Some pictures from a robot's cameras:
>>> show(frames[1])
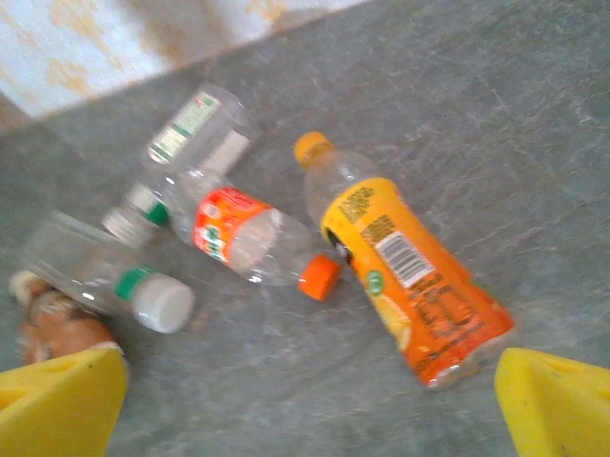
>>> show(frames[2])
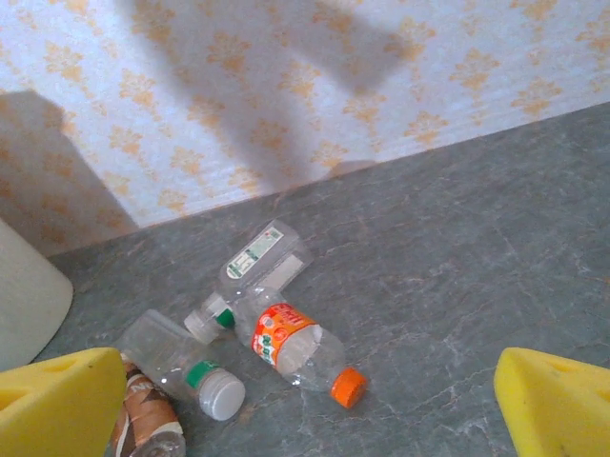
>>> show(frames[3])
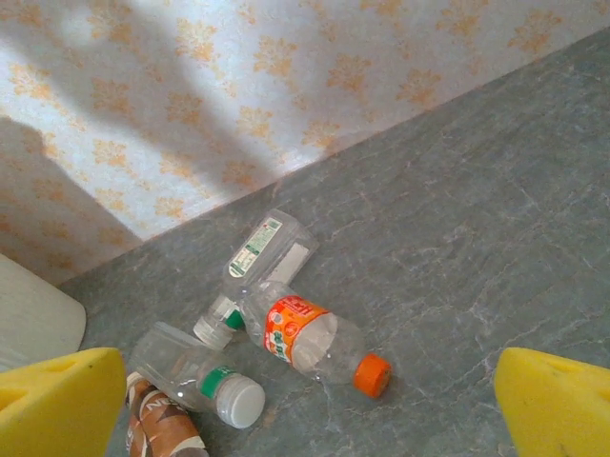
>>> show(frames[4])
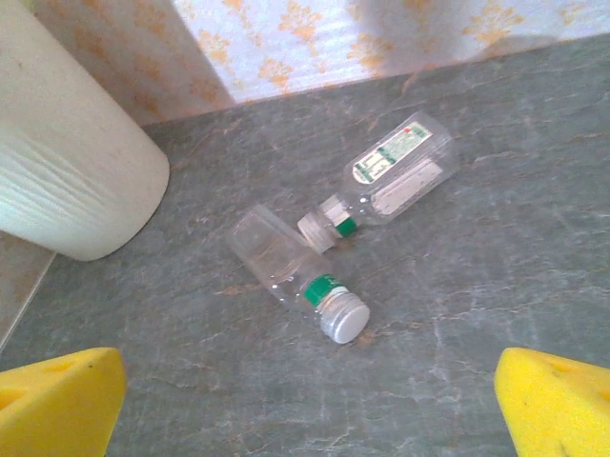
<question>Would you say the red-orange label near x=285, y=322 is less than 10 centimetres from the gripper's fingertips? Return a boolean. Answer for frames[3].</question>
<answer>false</answer>
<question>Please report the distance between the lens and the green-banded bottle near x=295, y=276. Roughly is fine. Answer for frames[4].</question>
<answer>33 centimetres</answer>
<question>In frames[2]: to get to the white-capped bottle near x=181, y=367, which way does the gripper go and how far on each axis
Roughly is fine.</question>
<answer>left: 13 centimetres, down: 22 centimetres, forward: 20 centimetres</answer>
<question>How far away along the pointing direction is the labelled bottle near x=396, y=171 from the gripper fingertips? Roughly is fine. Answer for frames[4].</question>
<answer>25 centimetres</answer>
